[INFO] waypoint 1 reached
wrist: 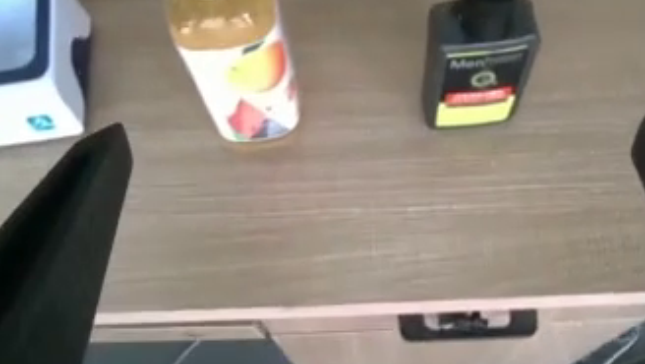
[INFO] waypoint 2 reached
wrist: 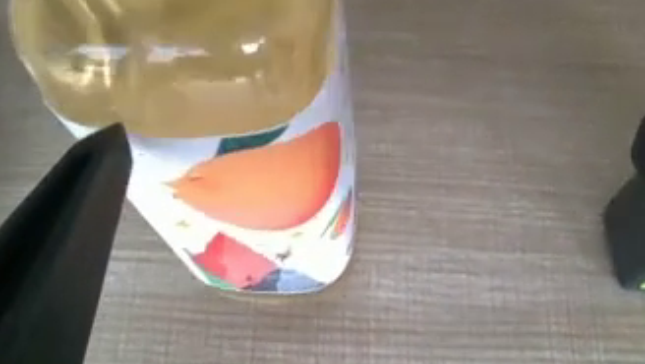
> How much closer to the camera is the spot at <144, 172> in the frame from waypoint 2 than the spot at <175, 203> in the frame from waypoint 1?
31.7 cm
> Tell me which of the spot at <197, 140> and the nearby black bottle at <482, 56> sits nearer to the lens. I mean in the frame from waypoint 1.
the nearby black bottle at <482, 56>
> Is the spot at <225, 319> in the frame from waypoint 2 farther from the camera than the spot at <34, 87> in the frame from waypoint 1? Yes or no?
no
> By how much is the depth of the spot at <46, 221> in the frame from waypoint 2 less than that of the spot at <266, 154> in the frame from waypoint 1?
36.8 cm
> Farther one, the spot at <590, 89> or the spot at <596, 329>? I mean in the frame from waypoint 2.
the spot at <590, 89>
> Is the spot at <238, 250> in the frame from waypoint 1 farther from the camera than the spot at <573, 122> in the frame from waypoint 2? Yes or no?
yes
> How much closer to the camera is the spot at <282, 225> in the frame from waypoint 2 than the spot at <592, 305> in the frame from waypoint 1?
24.1 cm
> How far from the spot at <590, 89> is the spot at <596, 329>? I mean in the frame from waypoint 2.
around 9.8 cm
